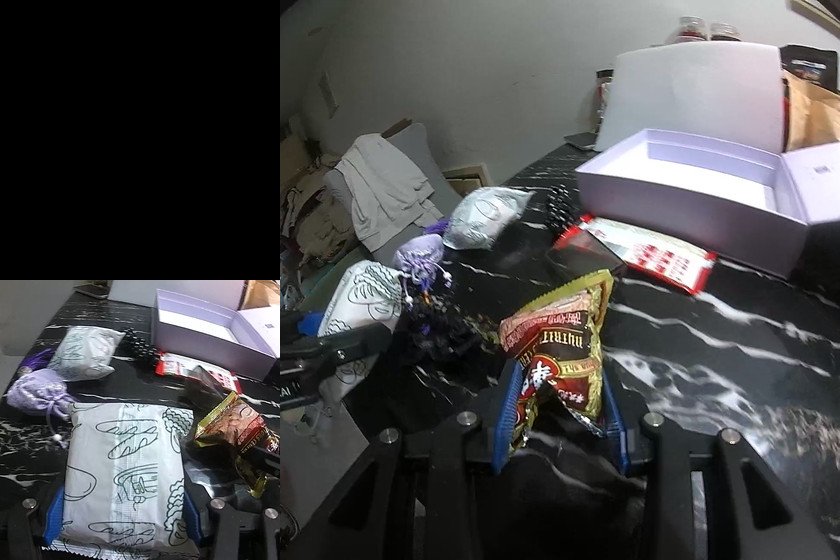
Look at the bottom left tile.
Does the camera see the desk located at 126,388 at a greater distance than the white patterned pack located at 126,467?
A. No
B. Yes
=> B. Yes
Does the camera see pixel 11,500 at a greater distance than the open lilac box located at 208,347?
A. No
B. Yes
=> A. No
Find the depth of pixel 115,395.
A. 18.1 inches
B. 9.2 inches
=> B. 9.2 inches
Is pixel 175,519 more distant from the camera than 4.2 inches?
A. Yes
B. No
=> B. No
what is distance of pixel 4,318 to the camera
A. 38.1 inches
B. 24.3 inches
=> B. 24.3 inches
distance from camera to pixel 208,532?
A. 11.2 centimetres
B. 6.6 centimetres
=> B. 6.6 centimetres
